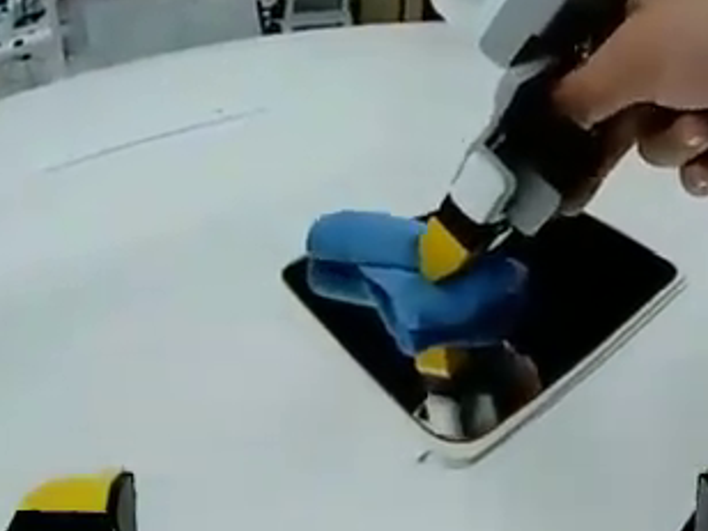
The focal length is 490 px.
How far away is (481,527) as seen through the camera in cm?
16.9

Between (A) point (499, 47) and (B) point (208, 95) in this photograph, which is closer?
(A) point (499, 47)

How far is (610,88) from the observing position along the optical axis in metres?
0.145

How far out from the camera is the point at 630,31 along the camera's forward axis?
5.21 inches

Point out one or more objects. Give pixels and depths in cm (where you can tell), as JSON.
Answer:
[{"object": "blue cleaning cloth", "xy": [403, 272], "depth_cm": 26.6}, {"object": "dark rectangular mirror", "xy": [587, 286]}]

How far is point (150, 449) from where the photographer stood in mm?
207

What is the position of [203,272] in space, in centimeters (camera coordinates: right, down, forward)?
(-10.3, 0.4, 32.3)

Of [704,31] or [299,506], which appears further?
[299,506]

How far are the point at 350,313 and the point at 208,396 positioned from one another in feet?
0.304

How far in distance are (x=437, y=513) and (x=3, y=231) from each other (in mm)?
475

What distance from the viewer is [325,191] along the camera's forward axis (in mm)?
411

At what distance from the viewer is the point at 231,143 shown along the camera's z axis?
53.1cm

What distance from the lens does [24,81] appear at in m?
2.156

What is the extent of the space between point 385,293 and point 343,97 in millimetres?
479

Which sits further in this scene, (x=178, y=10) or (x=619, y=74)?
(x=178, y=10)

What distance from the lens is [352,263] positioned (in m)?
0.282

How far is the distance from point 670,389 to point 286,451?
20.2cm

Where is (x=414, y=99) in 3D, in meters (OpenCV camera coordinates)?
(0.081, -0.232, 0.651)
